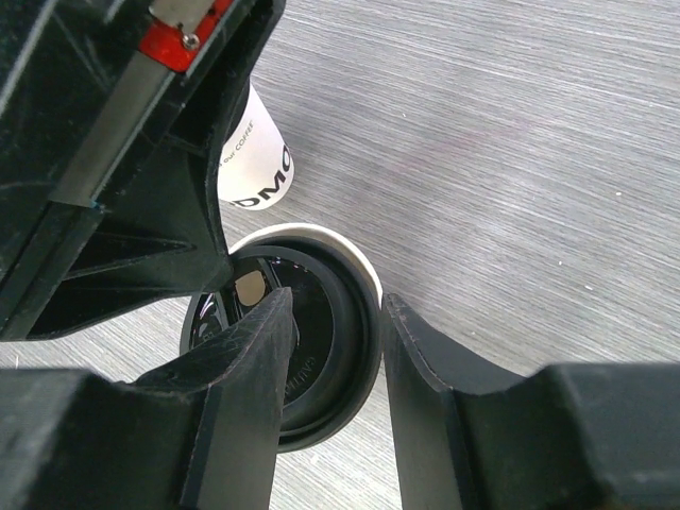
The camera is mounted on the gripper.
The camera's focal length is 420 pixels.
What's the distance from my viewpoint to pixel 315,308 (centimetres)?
15.5 cm
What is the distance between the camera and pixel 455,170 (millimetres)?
295 mm
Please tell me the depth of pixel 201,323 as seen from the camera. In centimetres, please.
17.2 cm
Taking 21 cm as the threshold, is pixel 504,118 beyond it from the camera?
Yep
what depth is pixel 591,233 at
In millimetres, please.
262 mm
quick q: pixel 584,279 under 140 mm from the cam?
Nope
